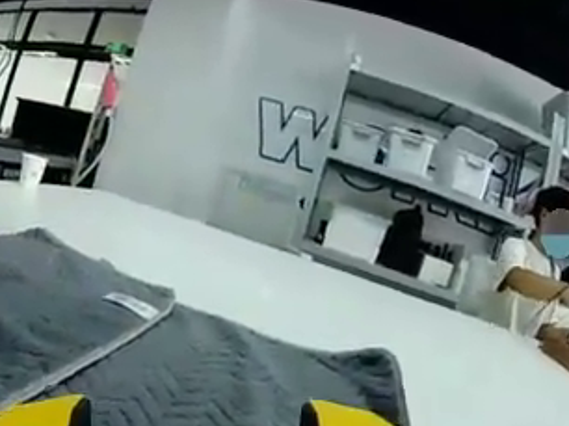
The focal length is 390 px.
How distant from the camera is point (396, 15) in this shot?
111.82 inches

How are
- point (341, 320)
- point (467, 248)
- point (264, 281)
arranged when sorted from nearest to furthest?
point (341, 320)
point (264, 281)
point (467, 248)

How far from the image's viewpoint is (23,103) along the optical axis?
3317 millimetres

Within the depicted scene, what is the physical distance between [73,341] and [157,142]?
2.699 m

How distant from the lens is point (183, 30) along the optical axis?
2.751m

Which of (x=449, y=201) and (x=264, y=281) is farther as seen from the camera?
(x=449, y=201)

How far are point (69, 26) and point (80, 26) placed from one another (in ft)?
0.541

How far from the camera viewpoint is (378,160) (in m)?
2.534

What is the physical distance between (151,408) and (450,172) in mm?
2318

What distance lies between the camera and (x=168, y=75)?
2754 mm

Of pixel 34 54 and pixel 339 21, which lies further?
pixel 34 54

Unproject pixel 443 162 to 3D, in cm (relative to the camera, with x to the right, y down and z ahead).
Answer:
(100.4, -30.8, 229.8)

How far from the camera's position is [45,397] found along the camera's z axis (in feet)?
0.587

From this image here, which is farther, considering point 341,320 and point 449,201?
point 449,201

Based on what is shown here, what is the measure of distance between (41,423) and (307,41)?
3.208 metres

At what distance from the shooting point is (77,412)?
0.082 m

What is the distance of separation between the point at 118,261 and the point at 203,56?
8.470ft

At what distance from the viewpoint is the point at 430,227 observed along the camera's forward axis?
2.868 meters

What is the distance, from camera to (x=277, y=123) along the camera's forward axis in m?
2.969

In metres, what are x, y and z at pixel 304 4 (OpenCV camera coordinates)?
(0.246, -1.714, 2.947)

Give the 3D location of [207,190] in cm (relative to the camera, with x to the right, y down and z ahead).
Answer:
(-55.0, -16.1, 278.0)

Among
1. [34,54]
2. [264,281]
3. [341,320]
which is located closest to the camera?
[341,320]

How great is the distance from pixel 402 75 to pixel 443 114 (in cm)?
54.8
